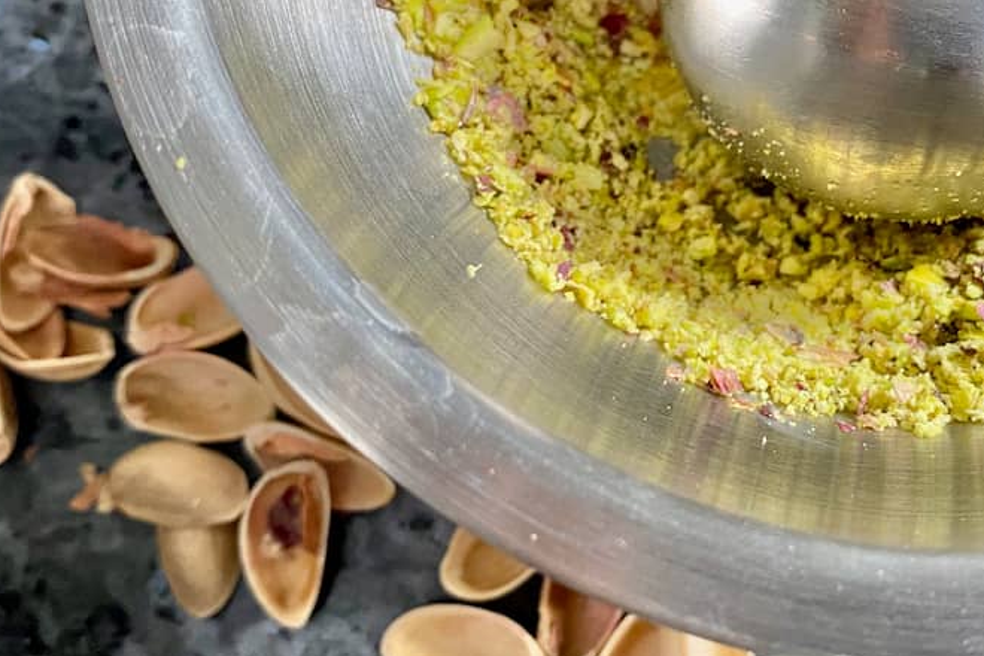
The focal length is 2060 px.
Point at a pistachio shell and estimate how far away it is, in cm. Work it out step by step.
Location: (287, 540)
Opposite edges: (281, 622), (291, 461)
Size in pixels = √((291 − 281)² + (622 − 461)²) = 161 px
Actual size ≈ 1.9 cm
Depth = focal length × actual size ÷ size in pixels = 2060 × 1.9 ÷ 161 = 24.3 cm
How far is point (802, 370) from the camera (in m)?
0.220
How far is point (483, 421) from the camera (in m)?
0.194
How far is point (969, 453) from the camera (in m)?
0.214
